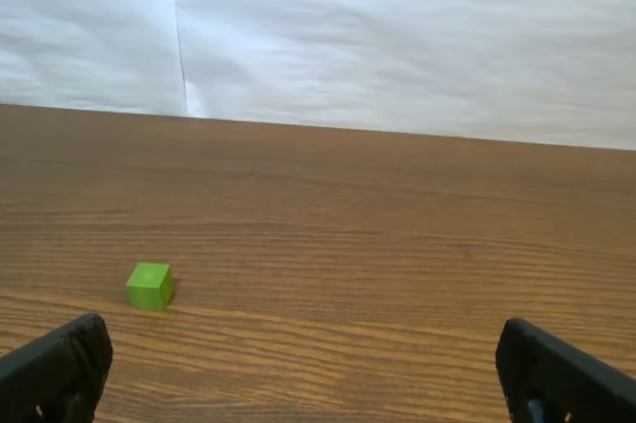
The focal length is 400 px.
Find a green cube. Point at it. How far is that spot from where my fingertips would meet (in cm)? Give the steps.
Where the fingertips would meet: pixel (302, 339), depth: about 9.9 cm
Green cube: pixel (149, 287), depth: about 31.0 cm
Ahead = object depth - fingertip depth = 31.0 - 9.9 = 21.1 cm
Right of the fingertips: about -12.0 cm
Down from the fingertips: about 2.4 cm
Straight-line distance = sqrt(ahead^2 + right^2 + down^2) = sqrt(21.1^2 + (-12.0)^2 + 2.4^2) = 24.4 cm
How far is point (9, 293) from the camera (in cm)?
32.7
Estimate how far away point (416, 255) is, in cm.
39.5
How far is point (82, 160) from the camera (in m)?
0.516
